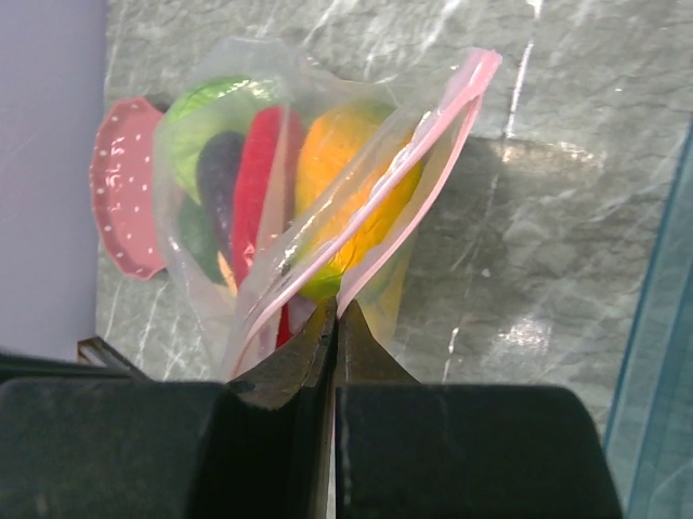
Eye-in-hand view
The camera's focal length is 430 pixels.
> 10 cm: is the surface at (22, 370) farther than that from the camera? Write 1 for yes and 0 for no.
1
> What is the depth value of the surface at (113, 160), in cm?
around 50.4 cm
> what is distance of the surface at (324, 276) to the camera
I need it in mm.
around 187 mm
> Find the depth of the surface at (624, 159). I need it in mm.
around 220 mm
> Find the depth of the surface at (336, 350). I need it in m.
around 0.105 m
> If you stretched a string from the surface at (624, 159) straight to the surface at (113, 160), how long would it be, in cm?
around 51.9 cm
